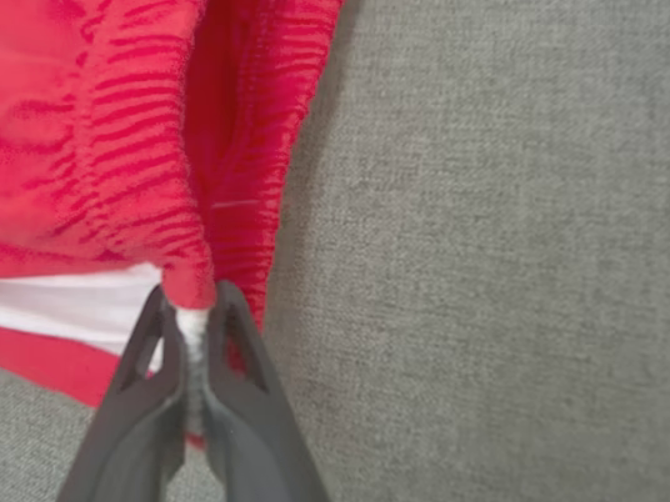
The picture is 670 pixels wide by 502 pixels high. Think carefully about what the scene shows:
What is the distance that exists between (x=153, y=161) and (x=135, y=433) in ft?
0.147

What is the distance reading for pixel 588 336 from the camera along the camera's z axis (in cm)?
10.9

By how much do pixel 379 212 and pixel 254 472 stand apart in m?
0.066

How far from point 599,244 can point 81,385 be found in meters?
0.101

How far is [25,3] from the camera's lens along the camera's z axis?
5.34 inches

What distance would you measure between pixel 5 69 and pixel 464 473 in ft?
0.402

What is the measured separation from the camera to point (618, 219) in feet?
0.376

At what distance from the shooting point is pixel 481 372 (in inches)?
4.30

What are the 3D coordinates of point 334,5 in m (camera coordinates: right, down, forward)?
(0.000, -0.054, 0.134)

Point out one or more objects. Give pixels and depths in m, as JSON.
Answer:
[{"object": "waistband", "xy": [140, 109], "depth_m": 0.097}]

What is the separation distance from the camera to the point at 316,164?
12.9 centimetres

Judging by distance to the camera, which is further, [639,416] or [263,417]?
[639,416]

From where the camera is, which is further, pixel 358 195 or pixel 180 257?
pixel 358 195

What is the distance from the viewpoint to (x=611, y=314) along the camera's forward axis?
0.359 feet

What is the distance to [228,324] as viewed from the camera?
0.091 meters

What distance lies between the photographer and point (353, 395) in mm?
112

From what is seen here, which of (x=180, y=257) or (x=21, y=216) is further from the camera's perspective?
(x=21, y=216)

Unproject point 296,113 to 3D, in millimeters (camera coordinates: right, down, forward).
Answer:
(-8, -29, 128)
